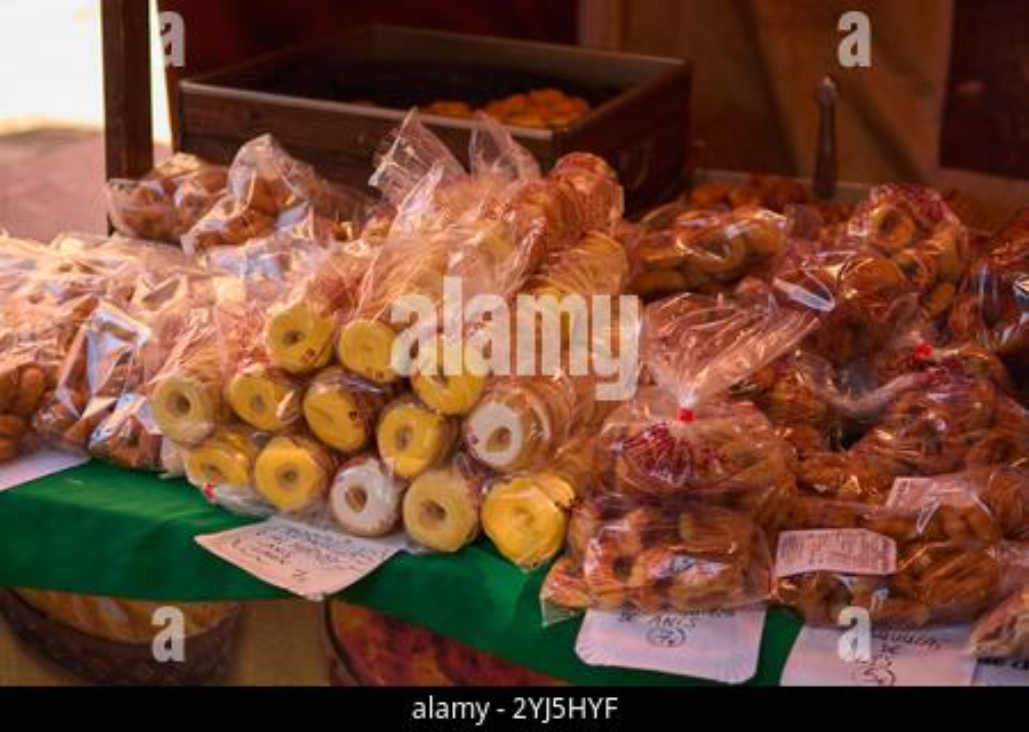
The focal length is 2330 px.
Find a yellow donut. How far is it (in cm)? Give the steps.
Location: (524, 522)
Edge pixels: (499, 483), (547, 559)
Size in pixels = sqrt((547 - 499)^2 + (559 - 483)^2) = 90 px
Physical size ≈ 7.3 cm
Depth = focal length * physical size / size in pixels = 2330 * 7.3 / 90 = 189.0 cm
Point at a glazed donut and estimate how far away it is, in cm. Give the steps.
Location: (506, 431)
Edge pixels: (465, 426), (549, 438)
Size in pixels = sqrt((549 - 465)^2 + (438 - 426)^2) = 85 px
Physical size ≈ 6.9 cm
Depth = focal length * physical size / size in pixels = 2330 * 6.9 / 85 = 189.1 cm
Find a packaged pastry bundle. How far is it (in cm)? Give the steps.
Location: (700, 406)
Edge pixels: (673, 495), (739, 298)
Size in pixels = sqrt((739 - 673)^2 + (495 - 298)^2) = 208 px
Physical size ≈ 16.9 cm
Depth = focal length * physical size / size in pixels = 2330 * 16.9 / 208 = 189.3 cm
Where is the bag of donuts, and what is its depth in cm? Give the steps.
Location: (657, 559)
Edge pixels: (554, 563), (769, 554)
Size in pixels = sqrt((769 - 554)^2 + (563 - 554)^2) = 215 px
Physical size ≈ 16.9 cm
Depth = focal length * physical size / size in pixels = 2330 * 16.9 / 215 = 183.1 cm
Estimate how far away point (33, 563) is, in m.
2.048
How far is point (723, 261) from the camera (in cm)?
220.7
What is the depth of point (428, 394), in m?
1.910
